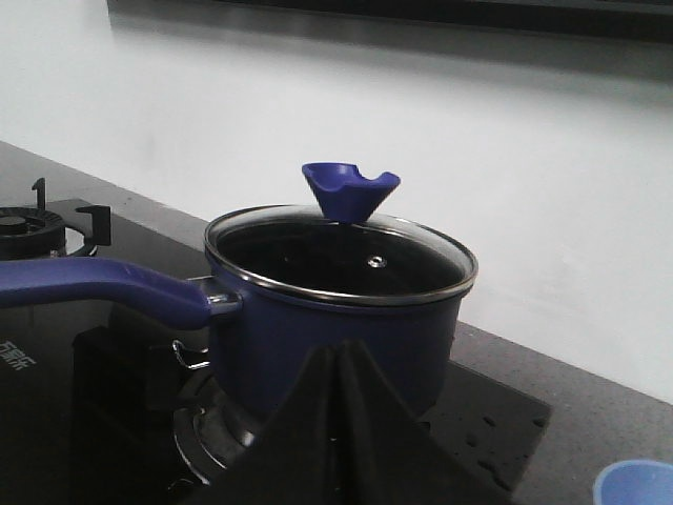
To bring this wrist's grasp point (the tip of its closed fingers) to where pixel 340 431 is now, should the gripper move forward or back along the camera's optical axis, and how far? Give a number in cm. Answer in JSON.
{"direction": "back", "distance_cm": 2.4}

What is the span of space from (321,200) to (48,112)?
2.845 ft

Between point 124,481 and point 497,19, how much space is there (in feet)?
1.487

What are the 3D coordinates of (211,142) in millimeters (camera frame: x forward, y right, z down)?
(763, -190, -146)

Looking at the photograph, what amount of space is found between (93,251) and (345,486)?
0.603 metres

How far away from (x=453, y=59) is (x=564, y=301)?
27.7 centimetres

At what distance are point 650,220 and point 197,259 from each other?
49.9 cm

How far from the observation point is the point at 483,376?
47.8cm

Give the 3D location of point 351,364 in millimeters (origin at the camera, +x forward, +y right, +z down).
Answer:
(99, 2, 24)

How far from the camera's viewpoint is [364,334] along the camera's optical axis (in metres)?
0.263

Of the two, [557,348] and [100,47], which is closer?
[557,348]

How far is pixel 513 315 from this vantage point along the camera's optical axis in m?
0.568

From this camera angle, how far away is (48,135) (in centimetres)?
99.0

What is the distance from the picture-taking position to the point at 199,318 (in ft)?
0.914

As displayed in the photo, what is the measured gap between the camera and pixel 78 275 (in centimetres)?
27.0

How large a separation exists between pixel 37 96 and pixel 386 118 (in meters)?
0.748

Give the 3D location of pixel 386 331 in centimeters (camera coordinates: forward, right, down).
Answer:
(26.6, 2.4, 4.7)

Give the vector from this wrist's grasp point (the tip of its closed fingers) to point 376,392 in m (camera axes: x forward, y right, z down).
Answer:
(-0.029, 0.006, -0.006)

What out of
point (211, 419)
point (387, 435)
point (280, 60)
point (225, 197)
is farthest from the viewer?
point (225, 197)

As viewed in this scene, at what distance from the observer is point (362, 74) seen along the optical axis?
0.604 m

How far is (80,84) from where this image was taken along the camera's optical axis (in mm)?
903

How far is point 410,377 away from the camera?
0.941 feet

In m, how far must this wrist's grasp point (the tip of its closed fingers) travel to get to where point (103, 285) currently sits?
0.196

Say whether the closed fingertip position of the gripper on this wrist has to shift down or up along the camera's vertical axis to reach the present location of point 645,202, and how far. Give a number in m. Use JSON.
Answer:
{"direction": "up", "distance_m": 0.068}

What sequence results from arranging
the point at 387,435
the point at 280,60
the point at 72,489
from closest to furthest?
the point at 387,435 → the point at 72,489 → the point at 280,60

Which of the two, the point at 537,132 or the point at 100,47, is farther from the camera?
the point at 100,47
